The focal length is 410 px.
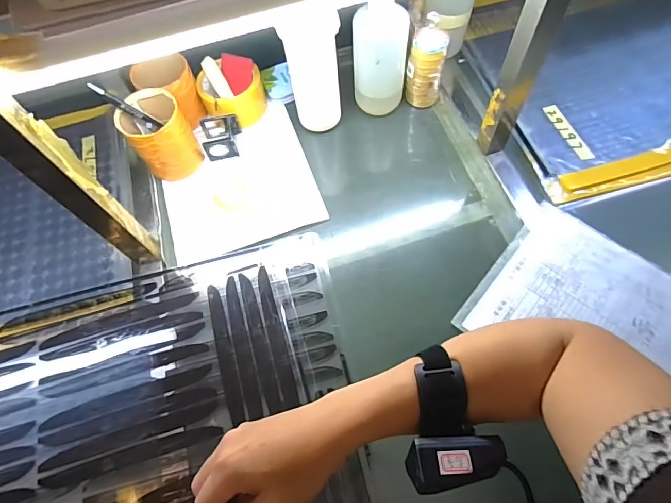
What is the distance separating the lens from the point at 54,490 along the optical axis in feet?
1.41

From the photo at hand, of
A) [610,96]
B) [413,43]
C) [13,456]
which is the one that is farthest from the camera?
[610,96]

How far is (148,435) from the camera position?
0.45 m

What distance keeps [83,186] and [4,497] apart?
343 mm

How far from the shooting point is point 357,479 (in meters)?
0.42

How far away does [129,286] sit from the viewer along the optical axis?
1.719 ft

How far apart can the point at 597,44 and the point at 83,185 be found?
74.8 cm

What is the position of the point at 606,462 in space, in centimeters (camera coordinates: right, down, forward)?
(15.6, 12.1, 23.3)

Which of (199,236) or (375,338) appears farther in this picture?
(199,236)

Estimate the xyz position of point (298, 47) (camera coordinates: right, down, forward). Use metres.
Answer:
(-0.048, -0.259, 0.515)

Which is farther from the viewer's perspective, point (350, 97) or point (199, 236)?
point (350, 97)

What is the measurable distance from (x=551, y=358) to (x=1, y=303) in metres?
0.64

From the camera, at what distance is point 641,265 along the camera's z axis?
19.60 inches

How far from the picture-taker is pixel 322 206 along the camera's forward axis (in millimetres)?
562

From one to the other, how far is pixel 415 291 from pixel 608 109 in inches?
16.53

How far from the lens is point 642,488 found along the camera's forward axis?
209 millimetres

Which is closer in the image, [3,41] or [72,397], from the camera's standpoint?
[3,41]

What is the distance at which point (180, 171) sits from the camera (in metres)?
0.59

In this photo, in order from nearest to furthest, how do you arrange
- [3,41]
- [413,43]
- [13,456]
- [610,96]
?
[3,41] < [13,456] < [413,43] < [610,96]

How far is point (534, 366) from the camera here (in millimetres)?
310

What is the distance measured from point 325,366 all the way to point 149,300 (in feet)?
0.79

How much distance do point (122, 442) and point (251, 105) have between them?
19.03 inches

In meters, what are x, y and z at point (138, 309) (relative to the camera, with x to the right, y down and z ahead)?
(-0.247, 0.073, 0.508)
